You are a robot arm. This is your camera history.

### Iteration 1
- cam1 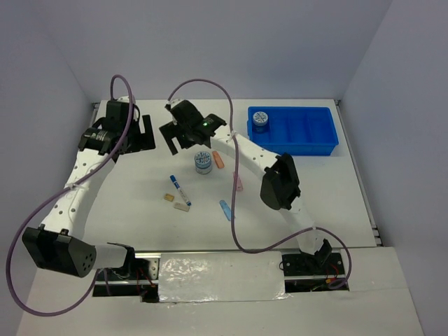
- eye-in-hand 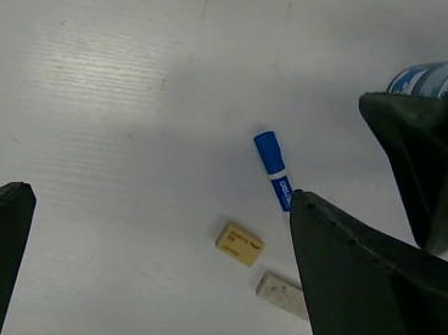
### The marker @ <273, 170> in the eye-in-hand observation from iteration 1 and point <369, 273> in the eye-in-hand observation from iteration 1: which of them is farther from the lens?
the marker @ <273, 170> in the eye-in-hand observation from iteration 1


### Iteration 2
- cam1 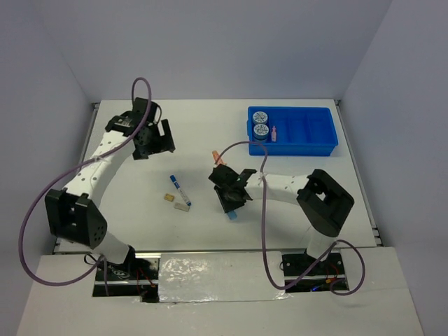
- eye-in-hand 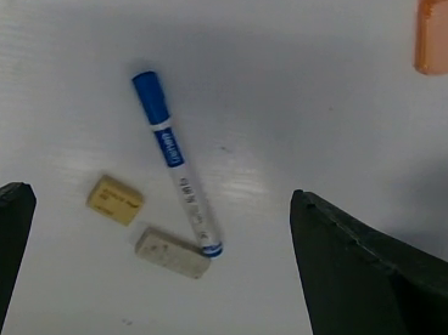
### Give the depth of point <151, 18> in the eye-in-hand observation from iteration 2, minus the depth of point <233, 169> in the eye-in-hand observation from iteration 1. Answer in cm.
-10.2 centimetres


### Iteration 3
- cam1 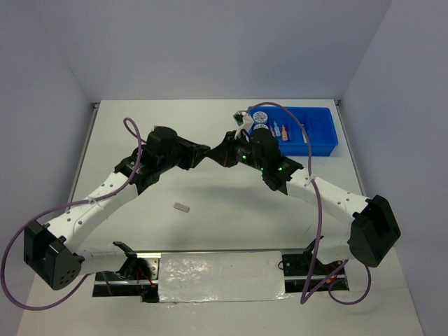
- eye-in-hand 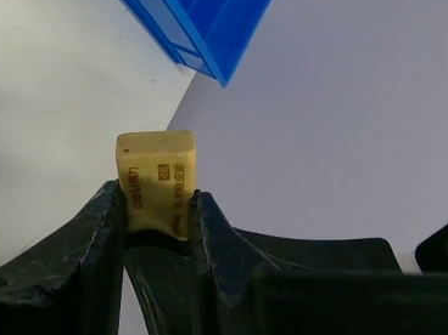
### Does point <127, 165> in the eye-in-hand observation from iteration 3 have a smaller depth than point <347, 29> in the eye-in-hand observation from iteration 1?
yep

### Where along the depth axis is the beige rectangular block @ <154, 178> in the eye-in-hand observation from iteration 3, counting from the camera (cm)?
13.4 centimetres

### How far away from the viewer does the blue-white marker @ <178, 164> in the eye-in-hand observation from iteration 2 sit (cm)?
31.2 centimetres

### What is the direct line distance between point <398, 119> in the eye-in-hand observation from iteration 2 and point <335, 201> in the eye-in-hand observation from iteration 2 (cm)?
7.5 centimetres

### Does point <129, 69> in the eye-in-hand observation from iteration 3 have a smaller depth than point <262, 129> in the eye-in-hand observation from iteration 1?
nope

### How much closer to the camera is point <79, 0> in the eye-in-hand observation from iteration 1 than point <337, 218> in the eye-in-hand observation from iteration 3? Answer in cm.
40.1 centimetres

